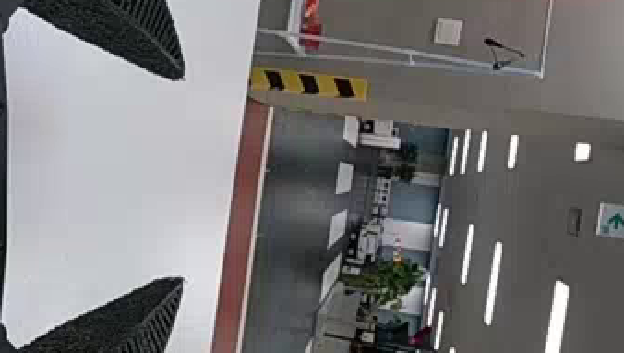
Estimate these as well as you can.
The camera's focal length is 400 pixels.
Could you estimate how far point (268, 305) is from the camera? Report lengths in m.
About 3.81 m from the camera.
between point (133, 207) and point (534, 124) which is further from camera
Point (534, 124) sits farther back.
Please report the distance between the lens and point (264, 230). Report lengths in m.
Maybe 3.45 m.
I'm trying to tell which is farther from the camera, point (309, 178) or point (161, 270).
Point (309, 178) is deeper.
